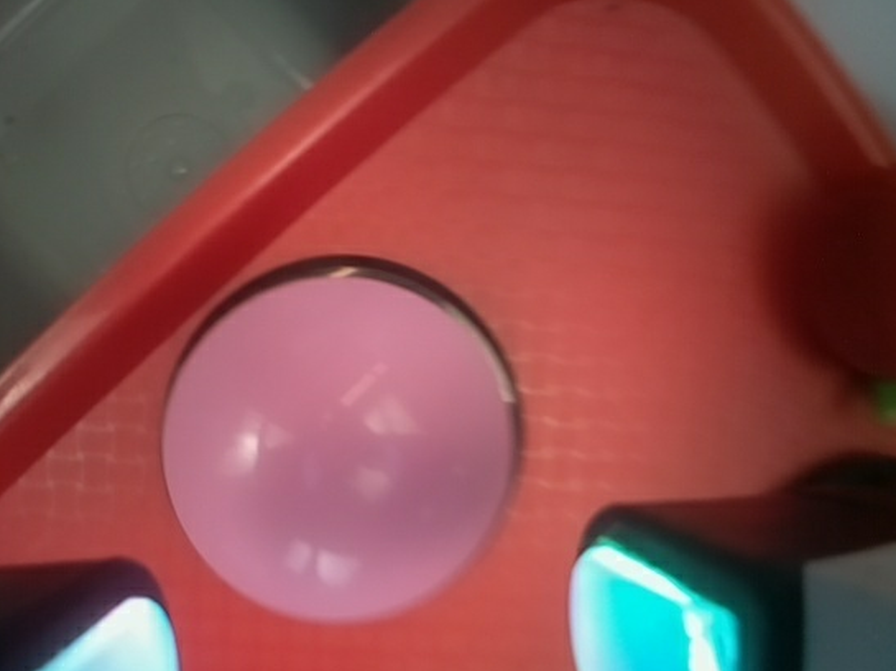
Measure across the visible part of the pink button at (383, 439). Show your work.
Real size: about 6.9 cm
Opposite edges: (163, 439), (518, 439)
Apparent size = 518 - 163 = 355 px
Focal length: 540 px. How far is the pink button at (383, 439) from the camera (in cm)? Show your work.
Depth = focal length * real size / apparent size = 540 * 6.9 / 355 = 10.5 cm
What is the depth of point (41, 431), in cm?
12.9
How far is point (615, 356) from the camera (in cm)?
13.9
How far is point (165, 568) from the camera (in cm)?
13.8
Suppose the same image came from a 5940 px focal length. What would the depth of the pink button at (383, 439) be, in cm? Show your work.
Depth = focal length * real size / apparent size = 5940 * 6.9 / 355 = 115.5 cm
